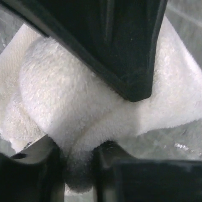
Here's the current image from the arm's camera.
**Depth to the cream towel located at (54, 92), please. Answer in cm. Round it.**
9 cm

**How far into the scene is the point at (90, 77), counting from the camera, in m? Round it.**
0.09 m

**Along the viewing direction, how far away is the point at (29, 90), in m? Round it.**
0.09 m

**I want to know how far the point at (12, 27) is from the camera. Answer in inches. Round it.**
6 in

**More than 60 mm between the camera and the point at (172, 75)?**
yes

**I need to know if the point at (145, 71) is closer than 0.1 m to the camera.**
yes

